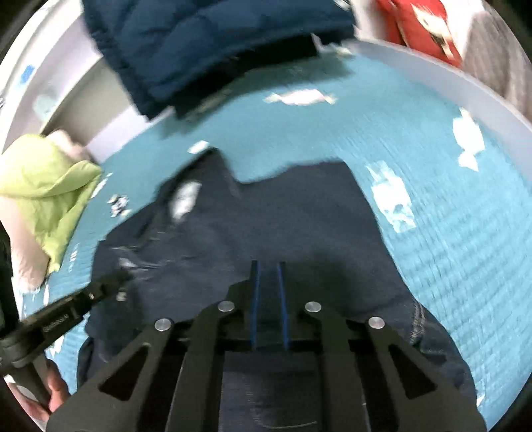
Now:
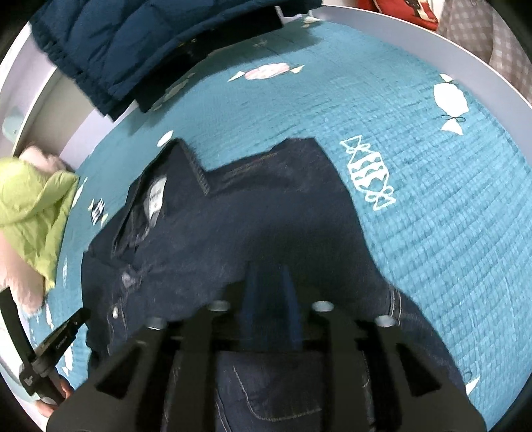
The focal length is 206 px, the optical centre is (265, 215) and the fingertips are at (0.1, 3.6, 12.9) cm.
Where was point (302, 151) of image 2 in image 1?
[331, 173]
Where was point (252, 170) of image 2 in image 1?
[282, 185]
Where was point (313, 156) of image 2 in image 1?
[341, 178]
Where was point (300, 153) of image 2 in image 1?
[330, 174]
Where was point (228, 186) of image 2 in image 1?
[259, 197]
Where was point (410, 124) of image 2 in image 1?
[430, 157]
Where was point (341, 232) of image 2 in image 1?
[367, 247]
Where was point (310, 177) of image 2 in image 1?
[338, 197]
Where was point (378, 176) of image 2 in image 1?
[401, 202]
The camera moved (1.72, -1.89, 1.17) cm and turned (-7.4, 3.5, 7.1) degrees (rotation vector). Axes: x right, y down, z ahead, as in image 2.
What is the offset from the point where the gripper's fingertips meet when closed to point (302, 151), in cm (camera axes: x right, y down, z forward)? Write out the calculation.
Same point in image 1: (331, 173)
Lens distortion: small
Without the rotation = (331, 173) rotated by (7.4, -3.5, -7.1) degrees = (312, 138)
Parallax in y = 138 - 151 = -13 px
Pixels from centre = 138 - 215 = -77 px
Depth = (focal length * move down - pixels from centre * move ahead) / parallax = (206 * (-1.89) - (-77) * 1.17) / (-13) = (-389.34 - (-90.09)) / (-13) = -299.25 / (-13) = 23.0 cm
Right of the camera ≈ 4.3 cm
Down from the camera ≈ -7.5 cm
Offset = (right, down, depth) - fingertips = (4.3, -7.5, 23.0) - (0.1, 3.6, 12.9) = (4.2, -11.1, 10.1) cm
Between the fingers? no
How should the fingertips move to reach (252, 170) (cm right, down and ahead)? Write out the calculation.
Same point in image 1: (282, 185)
Lens distortion: small
Without the rotation = (282, 185) rotated by (7.4, -3.5, -7.1) degrees = (264, 156)
Parallax in y = 156 - 170 = -14 px
Pixels from centre = 156 - 215 = -59 px
Depth = (focal length * move down - pixels from centre * move ahead) / parallax = (206 * (-1.89) - (-59) * 1.17) / (-14) = (-389.34 - (-69.03)) / (-14) = -320.31 / (-14) = 22.9 cm
Right of the camera = (x - centre x) * depth / focal length = (252 - 265) * 22.9 / 206 = -1.4 cm
Down from the camera = (y - centre y) * depth / focal length = (170 - 215) * 22.9 / 206 = -5.0 cm
Offset = (right, down, depth) - fingertips = (-1.4, -5.0, 22.9) - (0.1, 3.6, 12.9) = (-1.5, -8.6, 10.0) cm
Between the fingers? no
